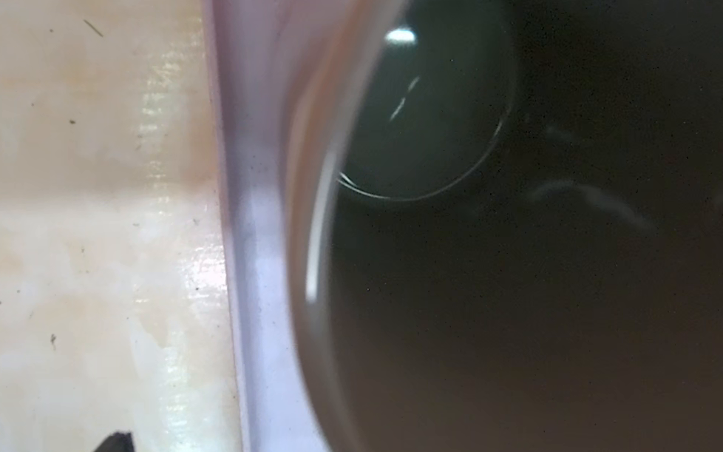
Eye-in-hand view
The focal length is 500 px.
From the look of it, the spot at (170, 265) is 0.158 m from the camera.
Between the spot at (99, 26) and the spot at (151, 254), the one closer to the camera is the spot at (99, 26).
The z-distance from the camera to the spot at (263, 108) is 0.143 m.
The camera sees the spot at (278, 146) at a depth of 0.148 m.
Of the spot at (15, 28) and the spot at (223, 403), the one nearer the lens is the spot at (15, 28).
The distance of the spot at (99, 26) from the spot at (278, 146) is about 0.061 m.
